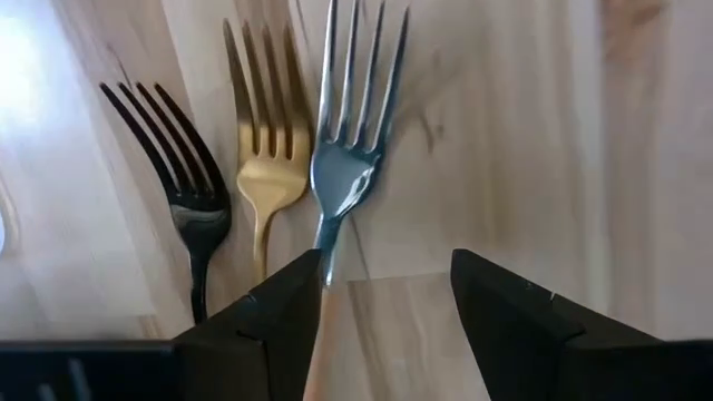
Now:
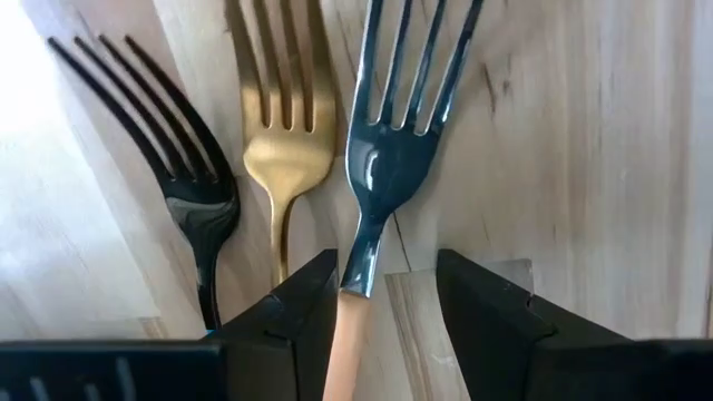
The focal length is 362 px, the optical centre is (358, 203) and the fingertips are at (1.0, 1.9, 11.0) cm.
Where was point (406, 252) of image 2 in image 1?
[365, 261]
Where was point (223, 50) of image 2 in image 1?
[226, 97]
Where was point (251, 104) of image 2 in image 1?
[245, 136]
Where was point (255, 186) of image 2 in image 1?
[244, 201]
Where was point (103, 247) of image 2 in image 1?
[115, 253]
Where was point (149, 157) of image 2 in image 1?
[162, 175]
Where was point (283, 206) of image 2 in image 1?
[265, 219]
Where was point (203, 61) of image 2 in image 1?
[211, 106]
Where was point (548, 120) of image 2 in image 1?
[472, 153]
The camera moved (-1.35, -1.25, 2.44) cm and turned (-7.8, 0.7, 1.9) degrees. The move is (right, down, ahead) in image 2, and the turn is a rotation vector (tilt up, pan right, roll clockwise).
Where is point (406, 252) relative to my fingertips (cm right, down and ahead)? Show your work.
Same point in image 1: (365, 261)
Lens distortion: small
Corrected for the turn = (365, 261) rotated by (7.8, -0.7, -1.9) degrees = (362, 211)
Disparity in x = 362 − 406 = -44 px
Pixels from centre = 362 − 358 = 4 px
Depth = (focal length × move right − pixels from centre × move ahead) ÷ disparity = (362 × (-1.35) − 4 × 2.44) ÷ (-44) = (-488.7 − 9.76) ÷ (-44) = -498.46 ÷ (-44) = 11.3 cm
Right of the camera = (x − centre x) × depth ÷ focal length = (406 − 358) × 11.3 ÷ 362 = 1.5 cm
Down from the camera = (y − centre y) × depth ÷ focal length = (252 − 203) × 11.3 ÷ 362 = 1.5 cm
From the fingertips = (right, down, depth) − fingertips = (1.5, 1.5, 11.3) − (1.0, 1.9, 11.0) = (0.5, -0.4, 0.3) cm
Between the fingers? yes
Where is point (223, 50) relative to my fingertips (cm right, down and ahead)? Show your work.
Same point in image 1: (226, 97)
Lens distortion: small
Corrected for the turn = (226, 97) rotated by (7.8, -0.7, -1.9) degrees = (210, 45)
Disparity in x = 210 − 223 = -13 px
Pixels from centre = 210 − 358 = -148 px
Depth = (focal length × move right − pixels from centre × move ahead) ÷ disparity = (362 × (-1.35) − (-148) × 2.44) ÷ (-13) = (-488.7 − (-361.12)) ÷ (-13) = -127.58 ÷ (-13) = 9.8 cm
Right of the camera = (x − centre x) × depth ÷ focal length = (223 − 358) × 9.8 ÷ 362 = -3.7 cm
Down from the camera = (y − centre y) × depth ÷ focal length = (50 − 203) × 9.8 ÷ 362 = -4.1 cm
From the fingertips = (right, down, depth) − fingertips = (-3.7, -4.1, 9.8) − (1.0, 1.9, 11.0) = (-4.7, -6.0, -1.2) cm
Between the fingers? no
